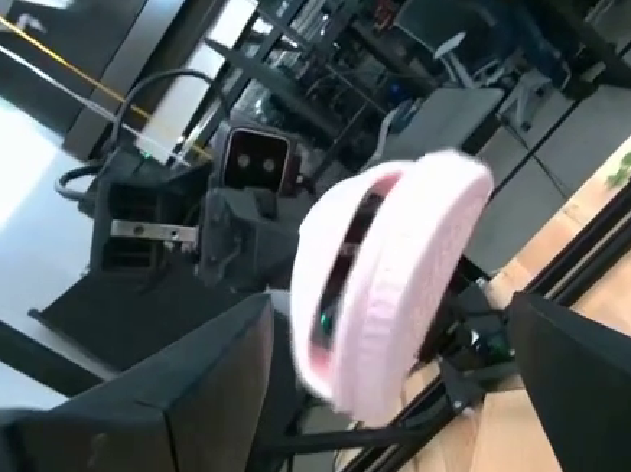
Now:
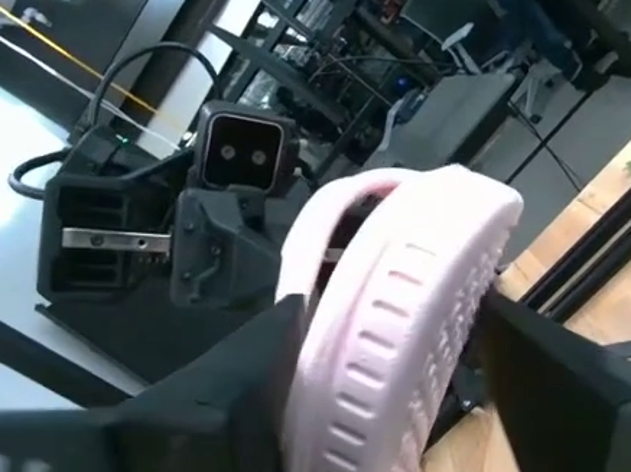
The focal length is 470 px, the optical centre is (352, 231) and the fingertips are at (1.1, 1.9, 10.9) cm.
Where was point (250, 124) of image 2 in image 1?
[262, 138]
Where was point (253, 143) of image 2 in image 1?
[265, 153]
